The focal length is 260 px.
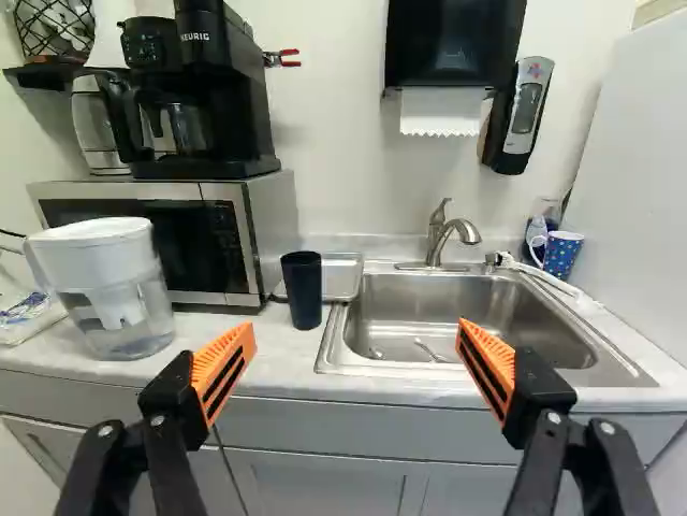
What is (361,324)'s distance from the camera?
2.851 ft

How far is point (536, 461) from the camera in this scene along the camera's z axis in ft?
0.290

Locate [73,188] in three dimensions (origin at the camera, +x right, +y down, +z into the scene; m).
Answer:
(-0.596, -0.176, 0.531)

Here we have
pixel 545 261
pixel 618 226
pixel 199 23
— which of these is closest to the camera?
pixel 199 23

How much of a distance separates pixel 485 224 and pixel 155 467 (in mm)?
1033

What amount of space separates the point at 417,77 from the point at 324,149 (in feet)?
1.217

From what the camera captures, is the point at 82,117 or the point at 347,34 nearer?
the point at 82,117

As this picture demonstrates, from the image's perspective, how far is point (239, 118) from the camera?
604 millimetres

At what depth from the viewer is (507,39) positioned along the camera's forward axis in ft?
1.771

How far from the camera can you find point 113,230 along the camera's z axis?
1.453 feet

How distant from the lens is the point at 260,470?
1.771ft

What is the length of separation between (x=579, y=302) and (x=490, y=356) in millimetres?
761

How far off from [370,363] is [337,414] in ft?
0.353

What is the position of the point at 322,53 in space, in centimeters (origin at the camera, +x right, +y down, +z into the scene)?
(-8.9, -64.4, 74.8)

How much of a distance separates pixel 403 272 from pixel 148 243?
0.678 metres

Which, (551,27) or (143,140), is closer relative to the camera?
(143,140)

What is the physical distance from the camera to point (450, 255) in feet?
3.111

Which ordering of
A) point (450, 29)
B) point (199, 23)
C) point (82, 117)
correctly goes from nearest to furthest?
1. point (199, 23)
2. point (450, 29)
3. point (82, 117)

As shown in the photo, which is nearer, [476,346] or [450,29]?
[476,346]

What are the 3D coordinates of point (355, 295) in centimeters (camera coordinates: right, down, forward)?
(0.8, 6.5, 68.5)

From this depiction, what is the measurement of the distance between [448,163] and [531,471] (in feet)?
3.003

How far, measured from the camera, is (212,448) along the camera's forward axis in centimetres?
52.8

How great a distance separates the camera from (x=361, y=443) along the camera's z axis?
1.605 ft
